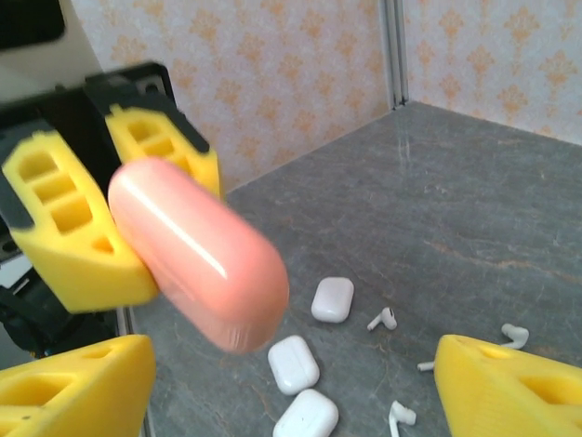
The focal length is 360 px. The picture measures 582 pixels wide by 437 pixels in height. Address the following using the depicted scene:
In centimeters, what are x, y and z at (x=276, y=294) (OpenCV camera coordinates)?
(-0.3, 1.8, 8.5)

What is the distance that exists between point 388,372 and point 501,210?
0.930 ft

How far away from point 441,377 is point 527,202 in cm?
49.2

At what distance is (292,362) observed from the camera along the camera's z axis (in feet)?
1.226

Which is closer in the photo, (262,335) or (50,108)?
(262,335)

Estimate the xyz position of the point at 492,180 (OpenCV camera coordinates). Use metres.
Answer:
(0.305, -0.057, 0.544)

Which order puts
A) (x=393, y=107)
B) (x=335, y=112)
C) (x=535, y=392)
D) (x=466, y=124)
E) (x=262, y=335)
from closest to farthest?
(x=535, y=392) < (x=262, y=335) < (x=466, y=124) < (x=335, y=112) < (x=393, y=107)

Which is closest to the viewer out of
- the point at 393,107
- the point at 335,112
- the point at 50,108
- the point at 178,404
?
the point at 50,108

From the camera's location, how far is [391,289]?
435mm

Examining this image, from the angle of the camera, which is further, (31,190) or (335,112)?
(335,112)

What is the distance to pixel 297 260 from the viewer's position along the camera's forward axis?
0.518m

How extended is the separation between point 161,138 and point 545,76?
2.213 feet

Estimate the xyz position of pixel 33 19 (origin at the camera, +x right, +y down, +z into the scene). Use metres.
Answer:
(-0.097, -0.075, 0.136)

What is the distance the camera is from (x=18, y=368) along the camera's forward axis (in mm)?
73

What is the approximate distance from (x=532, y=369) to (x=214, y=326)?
6.9 cm

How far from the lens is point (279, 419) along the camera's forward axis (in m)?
0.350

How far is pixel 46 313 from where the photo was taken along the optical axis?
1.264ft

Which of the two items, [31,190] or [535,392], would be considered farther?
[31,190]

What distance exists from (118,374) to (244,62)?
72.1 cm

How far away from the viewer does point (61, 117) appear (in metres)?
0.140

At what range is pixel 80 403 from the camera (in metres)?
0.065

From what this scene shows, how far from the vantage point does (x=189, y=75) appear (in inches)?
26.61

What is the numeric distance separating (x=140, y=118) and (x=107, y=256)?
57mm
